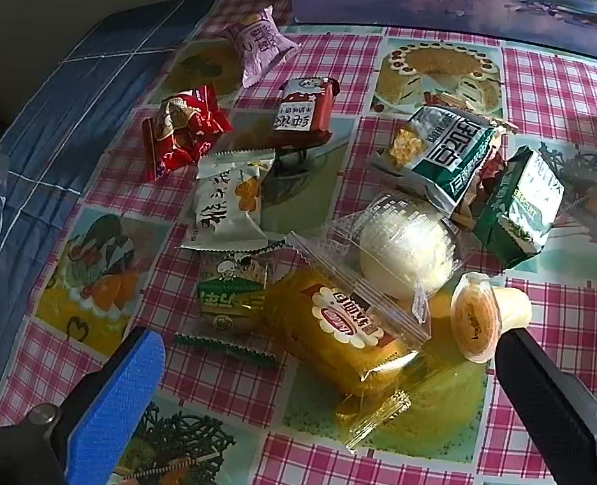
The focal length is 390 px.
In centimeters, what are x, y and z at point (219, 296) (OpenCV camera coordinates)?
(-5.0, 3.4, 24.1)

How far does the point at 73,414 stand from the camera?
68mm

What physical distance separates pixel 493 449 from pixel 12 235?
0.48 meters

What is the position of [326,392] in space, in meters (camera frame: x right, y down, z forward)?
(0.015, 0.089, 0.219)

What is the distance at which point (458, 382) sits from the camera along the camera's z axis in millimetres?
203

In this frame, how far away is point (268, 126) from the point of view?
330 millimetres

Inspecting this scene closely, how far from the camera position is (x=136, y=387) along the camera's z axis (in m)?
0.09

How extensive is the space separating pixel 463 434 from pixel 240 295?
6.17 inches

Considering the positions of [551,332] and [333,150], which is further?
[333,150]

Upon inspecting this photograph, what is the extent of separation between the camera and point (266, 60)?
0.34m

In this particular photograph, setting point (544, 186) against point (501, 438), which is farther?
point (544, 186)

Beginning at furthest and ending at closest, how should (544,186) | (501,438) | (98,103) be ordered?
(98,103) > (544,186) > (501,438)

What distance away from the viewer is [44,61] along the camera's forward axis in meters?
0.76

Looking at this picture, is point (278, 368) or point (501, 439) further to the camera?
point (278, 368)

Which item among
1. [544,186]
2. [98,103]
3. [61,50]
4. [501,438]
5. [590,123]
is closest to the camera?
[501,438]

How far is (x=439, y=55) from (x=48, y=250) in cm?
42.4

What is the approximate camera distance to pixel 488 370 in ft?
0.66

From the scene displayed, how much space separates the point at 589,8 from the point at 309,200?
0.34 metres

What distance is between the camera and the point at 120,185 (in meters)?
0.34

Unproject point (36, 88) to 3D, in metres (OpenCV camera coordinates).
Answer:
(-0.451, -0.249, 0.519)

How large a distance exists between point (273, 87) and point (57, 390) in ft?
1.10

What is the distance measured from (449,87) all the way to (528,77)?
8.3 cm

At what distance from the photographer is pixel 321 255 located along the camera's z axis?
8.66 inches
